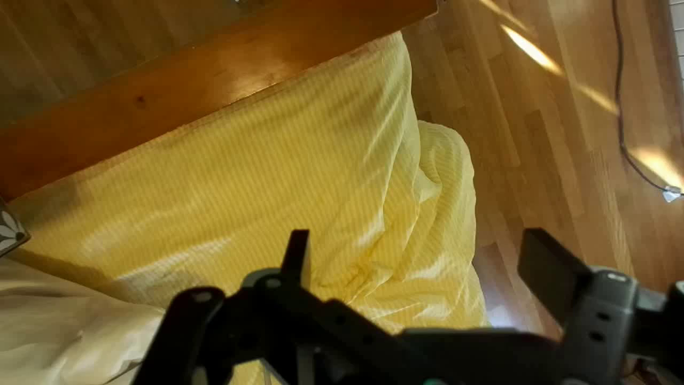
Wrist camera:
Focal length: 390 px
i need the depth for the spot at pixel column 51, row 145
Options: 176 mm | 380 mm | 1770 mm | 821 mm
380 mm

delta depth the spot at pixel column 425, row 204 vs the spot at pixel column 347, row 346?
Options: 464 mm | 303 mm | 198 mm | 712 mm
464 mm

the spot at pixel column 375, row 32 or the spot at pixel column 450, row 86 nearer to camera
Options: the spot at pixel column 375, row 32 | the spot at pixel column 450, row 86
the spot at pixel column 375, row 32

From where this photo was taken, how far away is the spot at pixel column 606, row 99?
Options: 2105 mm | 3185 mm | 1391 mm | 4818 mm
1391 mm

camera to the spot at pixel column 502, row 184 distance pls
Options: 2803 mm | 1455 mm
1455 mm

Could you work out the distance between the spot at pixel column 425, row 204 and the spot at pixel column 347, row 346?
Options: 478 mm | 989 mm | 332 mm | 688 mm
478 mm

